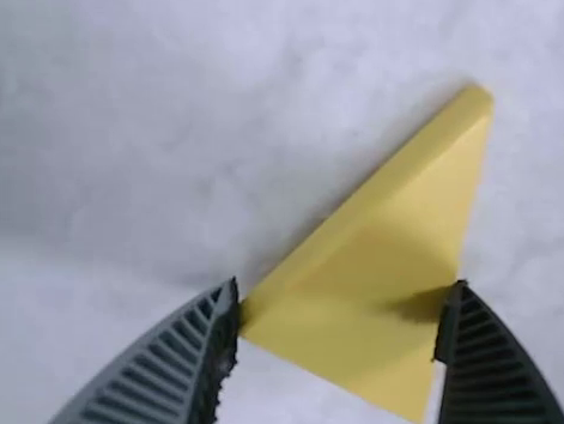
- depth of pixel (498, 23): 8.6 centimetres
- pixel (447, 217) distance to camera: 10.3 centimetres
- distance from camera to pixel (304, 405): 15.1 centimetres
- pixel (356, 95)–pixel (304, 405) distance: 9.4 centimetres
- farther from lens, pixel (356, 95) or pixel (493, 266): Pixel (493, 266)
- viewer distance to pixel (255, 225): 11.1 centimetres
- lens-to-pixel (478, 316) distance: 10.5 centimetres
